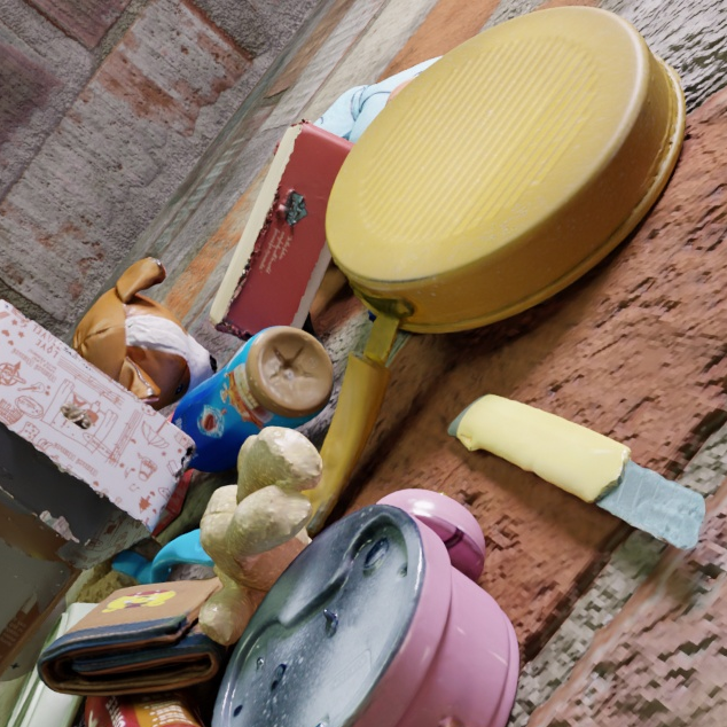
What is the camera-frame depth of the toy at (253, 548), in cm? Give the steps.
Edge pixels: (312, 444), (199, 628)
Physical span across the line of sight ≈ 10.0 cm
Span in pixels = √((312 − 199)² + (628 − 444)²) = 216 px
Focal length ≈ 1050 px
Depth = focal length × physical span ÷ span in pixels = 1050 × 10.0 ÷ 216 = 48.6 cm
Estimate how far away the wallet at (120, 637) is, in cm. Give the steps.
Edge pixels: (36, 665), (225, 649)
Physical span across the line of sight ≈ 9.9 cm
Span in pixels = √((225 − 36)² + (665 − 649)²) = 190 px
Depth = focal length × physical span ÷ span in pixels = 1050 × 9.9 ÷ 190 = 54.7 cm
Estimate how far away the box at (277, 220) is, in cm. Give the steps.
Edge pixels: (332, 133), (246, 339)
Physical span across the line of sight ≈ 17.1 cm
Span in pixels = √((332 − 246)² + (339 − 133)²) = 223 px
Depth = focal length × physical span ÷ span in pixels = 1050 × 17.1 ÷ 223 = 80.5 cm
